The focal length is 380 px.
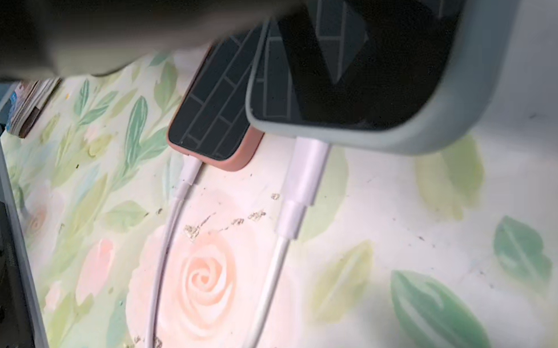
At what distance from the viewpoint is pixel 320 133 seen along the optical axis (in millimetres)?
97

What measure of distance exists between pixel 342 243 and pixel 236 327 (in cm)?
5.9

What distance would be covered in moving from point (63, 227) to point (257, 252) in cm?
19.0

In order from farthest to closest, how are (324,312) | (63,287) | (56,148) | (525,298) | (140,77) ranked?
(56,148)
(140,77)
(63,287)
(324,312)
(525,298)

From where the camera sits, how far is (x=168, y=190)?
23.5 centimetres

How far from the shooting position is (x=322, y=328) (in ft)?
0.505

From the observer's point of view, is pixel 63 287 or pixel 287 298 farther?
pixel 63 287

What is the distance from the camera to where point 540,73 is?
0.153 metres

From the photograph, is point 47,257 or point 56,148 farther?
point 56,148

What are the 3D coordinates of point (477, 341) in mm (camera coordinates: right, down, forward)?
(59, 48, 130)

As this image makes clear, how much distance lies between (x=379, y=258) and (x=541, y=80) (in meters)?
0.082

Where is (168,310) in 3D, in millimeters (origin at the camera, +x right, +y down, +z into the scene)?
(-59, 66, 196)

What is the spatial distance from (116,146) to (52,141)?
12.0 centimetres

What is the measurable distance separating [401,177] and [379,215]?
0.017m

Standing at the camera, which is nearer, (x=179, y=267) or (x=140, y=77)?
(x=179, y=267)

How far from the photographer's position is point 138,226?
236mm

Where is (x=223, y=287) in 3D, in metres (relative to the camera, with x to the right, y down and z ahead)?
(-0.028, 0.051, 0.184)

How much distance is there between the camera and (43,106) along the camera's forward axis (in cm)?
41.1

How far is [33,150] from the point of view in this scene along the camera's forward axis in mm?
376

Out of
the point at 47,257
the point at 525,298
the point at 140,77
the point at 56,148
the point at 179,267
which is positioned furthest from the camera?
the point at 56,148

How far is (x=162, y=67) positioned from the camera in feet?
0.979

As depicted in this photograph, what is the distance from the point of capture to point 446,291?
13.9 centimetres

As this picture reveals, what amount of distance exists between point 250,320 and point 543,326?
0.101 meters
